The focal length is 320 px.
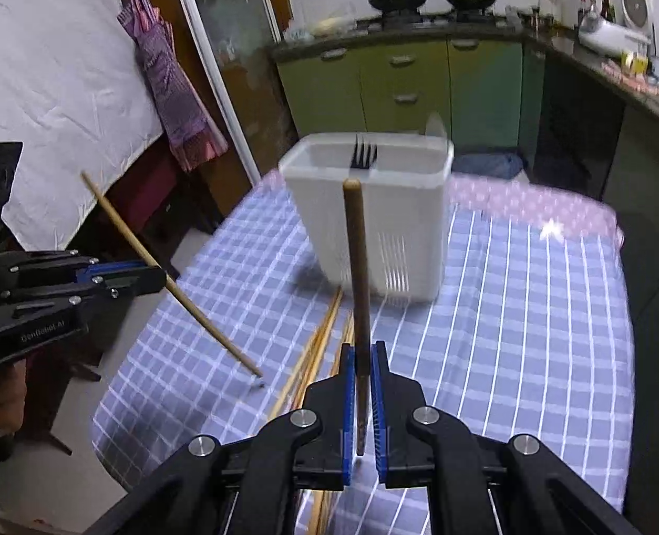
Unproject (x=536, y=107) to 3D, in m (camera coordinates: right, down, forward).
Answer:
(0.972, -0.785, 1.183)

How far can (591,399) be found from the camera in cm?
21.0

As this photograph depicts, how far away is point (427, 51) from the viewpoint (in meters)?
1.287

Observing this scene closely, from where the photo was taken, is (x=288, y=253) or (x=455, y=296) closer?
(x=455, y=296)

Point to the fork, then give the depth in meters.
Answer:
[364, 155], 0.293 meters

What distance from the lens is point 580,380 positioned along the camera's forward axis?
226 millimetres

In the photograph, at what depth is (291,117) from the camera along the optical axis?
1788 mm

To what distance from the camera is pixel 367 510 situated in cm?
21.2

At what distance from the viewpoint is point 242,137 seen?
1224mm

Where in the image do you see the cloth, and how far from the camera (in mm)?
[518,308], 299 mm

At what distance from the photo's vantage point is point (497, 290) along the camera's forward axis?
32.1cm

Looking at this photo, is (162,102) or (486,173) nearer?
(162,102)

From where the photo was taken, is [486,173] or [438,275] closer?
[438,275]

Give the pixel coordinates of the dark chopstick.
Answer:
(358, 287)

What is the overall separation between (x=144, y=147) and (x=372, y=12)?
1.556m

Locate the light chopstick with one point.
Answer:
(203, 319)

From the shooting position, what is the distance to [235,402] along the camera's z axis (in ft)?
1.016

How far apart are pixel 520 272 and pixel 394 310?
155 millimetres

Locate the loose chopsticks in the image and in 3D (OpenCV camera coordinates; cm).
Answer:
(313, 356), at (-1.7, 9.0, 32.2)

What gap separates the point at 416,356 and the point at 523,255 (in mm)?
187

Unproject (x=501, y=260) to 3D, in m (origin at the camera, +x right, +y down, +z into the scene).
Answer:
(0.203, -0.010, 0.346)

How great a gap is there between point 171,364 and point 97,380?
1470 mm

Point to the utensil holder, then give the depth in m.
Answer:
(402, 224), 0.262 m
